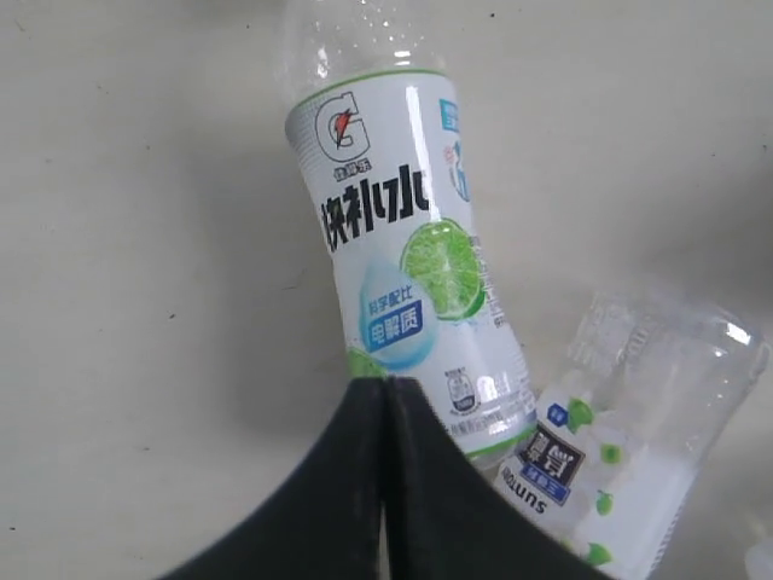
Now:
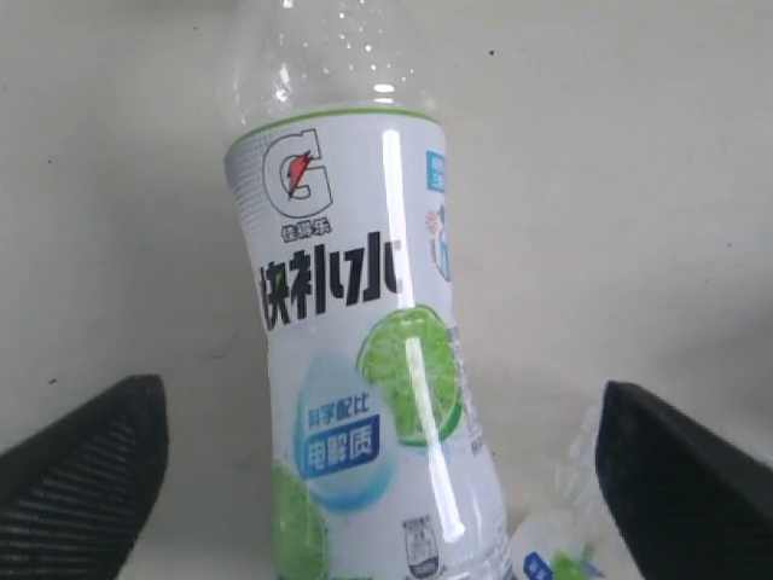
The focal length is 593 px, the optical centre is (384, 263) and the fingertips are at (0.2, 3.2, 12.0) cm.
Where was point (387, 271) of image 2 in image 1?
[416, 194]
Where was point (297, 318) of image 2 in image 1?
[353, 237]
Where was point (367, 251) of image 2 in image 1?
[400, 180]
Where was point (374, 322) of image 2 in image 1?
[410, 233]
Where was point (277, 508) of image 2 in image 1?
[352, 378]
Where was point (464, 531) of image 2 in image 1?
[492, 377]
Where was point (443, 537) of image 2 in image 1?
[477, 381]
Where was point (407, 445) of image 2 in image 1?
[443, 319]
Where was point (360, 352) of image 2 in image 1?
[402, 256]
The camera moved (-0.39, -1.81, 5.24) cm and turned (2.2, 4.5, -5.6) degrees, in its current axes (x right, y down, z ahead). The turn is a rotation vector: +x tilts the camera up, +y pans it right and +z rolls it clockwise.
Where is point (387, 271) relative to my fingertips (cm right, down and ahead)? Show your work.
Match in image 1: (416, 194)
Lens distortion: small
Without the rotation = (416, 194) rotated by (-2.2, -4.5, 5.6) degrees = (375, 218)
Parallax in y = 218 − 271 = -53 px
Pixels from centre = 218 − 263 = -45 px
Depth = (focal length × move down − pixels from centre × move ahead) ÷ parallax = (593 × (-1.81) − (-45) × 5.24) ÷ (-53) = (-1073.33 − (-235.8)) ÷ (-53) = -837.53 ÷ (-53) = 15.8 cm
Right of the camera = (x − centre x) × depth ÷ focal length = (387 − 384) × 15.8 ÷ 593 = 0.1 cm
Down from the camera = (y − centre y) × depth ÷ focal length = (271 − 263) × 15.8 ÷ 593 = 0.2 cm
Offset = (right, down, depth) − fingertips = (0.1, 0.2, 15.8) − (0.2, 3.2, 12.0) = (-0.1, -3.0, 3.8) cm
Is that point where the fingertips would close? no
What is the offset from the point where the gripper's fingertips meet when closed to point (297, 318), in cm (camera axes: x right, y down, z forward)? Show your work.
Match in image 1: (353, 237)
Lens distortion: small
Without the rotation = (353, 237) rotated by (-2.2, -4.5, 5.6) degrees = (308, 254)
Parallax in y = 254 − 318 = -64 px
Pixels from centre = 254 − 263 = -9 px
Depth = (focal length × move down − pixels from centre × move ahead) ÷ parallax = (593 × (-1.81) − (-9) × 5.24) ÷ (-64) = (-1073.33 − (-47.16)) ÷ (-64) = -1026.17 ÷ (-64) = 16.0 cm
Right of the camera = (x − centre x) × depth ÷ focal length = (297 − 384) × 16.0 ÷ 593 = -2.3 cm
Down from the camera = (y − centre y) × depth ÷ focal length = (318 − 263) × 16.0 ÷ 593 = 1.5 cm
Offset = (right, down, depth) − fingertips = (-2.3, 1.5, 16.0) − (0.2, 3.2, 12.0) = (-2.5, -1.7, 4.0) cm
Is that point where the fingertips would close? no
